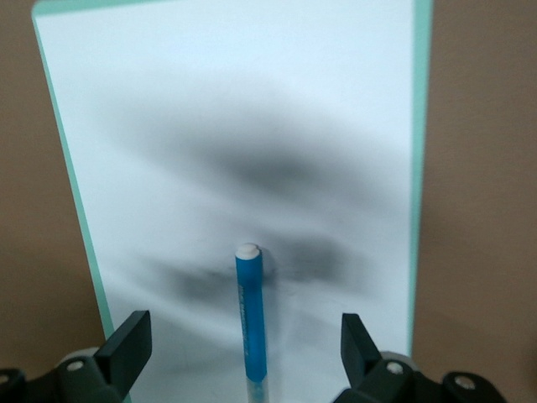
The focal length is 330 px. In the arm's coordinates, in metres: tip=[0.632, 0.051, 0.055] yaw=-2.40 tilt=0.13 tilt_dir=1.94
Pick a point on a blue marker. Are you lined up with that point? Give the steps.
Blue marker: at (248, 259)
Where the gripper would land: (256, 280)
Offset right in the image: about -0.004 m
Offset up in the image: about 0.013 m
Image right, in the arm's axes = (cos(yaw), sin(yaw)) = (cos(-2.40), sin(-2.40)) = (-0.737, -0.675)
Image up, in the arm's axes = (-sin(yaw), cos(yaw)) = (0.675, -0.737)
Move = offset right * image right + offset up * image up = -0.004 * (-0.737, -0.675) + 0.013 * (0.675, -0.737) = (0.012, -0.007) m
New position = tip + move = (0.632, 0.051) + (0.012, -0.007) = (0.644, 0.044) m
Length of the move = sqrt(0.012^2 + (-0.007)^2) = 0.014 m
Lined up (within 0.02 m)? 0.014 < 0.02, so yes
